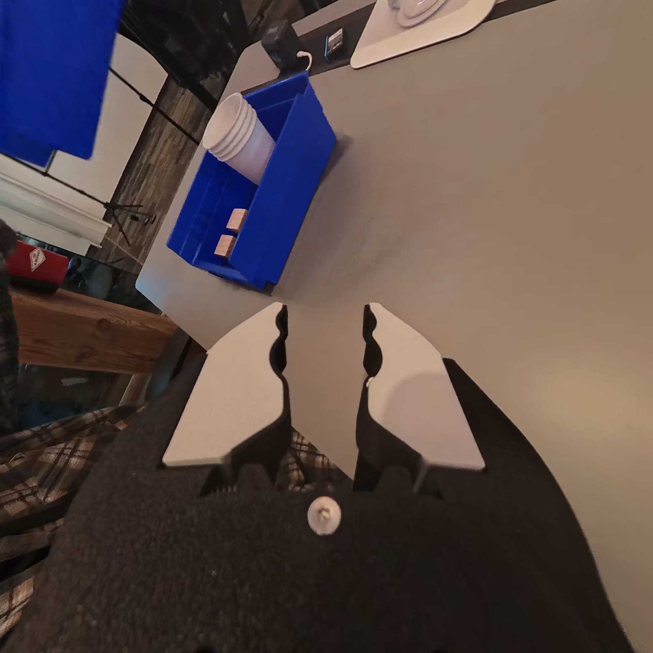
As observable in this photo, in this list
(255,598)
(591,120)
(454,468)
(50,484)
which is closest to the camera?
(255,598)

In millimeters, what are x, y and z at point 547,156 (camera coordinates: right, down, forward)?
(217, -167, 269)

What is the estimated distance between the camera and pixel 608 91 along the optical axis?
254 millimetres

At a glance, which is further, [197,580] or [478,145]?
[478,145]

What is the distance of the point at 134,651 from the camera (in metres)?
0.036

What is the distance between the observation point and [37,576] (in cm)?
28.4

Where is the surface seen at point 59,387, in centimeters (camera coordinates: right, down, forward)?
(-254.9, 58.5, 261.1)

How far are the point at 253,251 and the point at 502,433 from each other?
0.374 m

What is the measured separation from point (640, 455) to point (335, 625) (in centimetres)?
26.6

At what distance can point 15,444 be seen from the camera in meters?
0.368

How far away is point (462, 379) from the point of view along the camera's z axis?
0.278 feet

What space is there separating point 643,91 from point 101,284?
9.106ft

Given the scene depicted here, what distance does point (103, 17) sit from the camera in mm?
199

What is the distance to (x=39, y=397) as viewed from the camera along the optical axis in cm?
254.9

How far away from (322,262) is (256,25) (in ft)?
12.229

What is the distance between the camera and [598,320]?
218mm

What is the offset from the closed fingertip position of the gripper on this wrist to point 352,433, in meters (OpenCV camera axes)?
(0.029, 0.130, 0.167)

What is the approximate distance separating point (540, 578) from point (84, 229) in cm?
532.0

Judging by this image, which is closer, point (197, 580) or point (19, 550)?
point (197, 580)

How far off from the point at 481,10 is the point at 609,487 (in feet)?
1.788

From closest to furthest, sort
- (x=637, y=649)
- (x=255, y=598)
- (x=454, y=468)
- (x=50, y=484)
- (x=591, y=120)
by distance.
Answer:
(x=255, y=598), (x=454, y=468), (x=637, y=649), (x=591, y=120), (x=50, y=484)

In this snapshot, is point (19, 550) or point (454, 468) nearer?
point (454, 468)

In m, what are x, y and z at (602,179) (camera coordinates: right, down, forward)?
(0.242, -0.129, 0.240)

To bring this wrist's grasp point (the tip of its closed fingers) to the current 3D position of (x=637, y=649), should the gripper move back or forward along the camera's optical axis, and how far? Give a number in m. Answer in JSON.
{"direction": "forward", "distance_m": 0.026}

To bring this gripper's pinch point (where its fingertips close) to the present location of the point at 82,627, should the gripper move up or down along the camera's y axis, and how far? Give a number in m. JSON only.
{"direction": "down", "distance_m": 0.050}

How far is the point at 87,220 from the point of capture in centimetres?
385.6

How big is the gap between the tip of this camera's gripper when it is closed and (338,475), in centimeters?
38.9
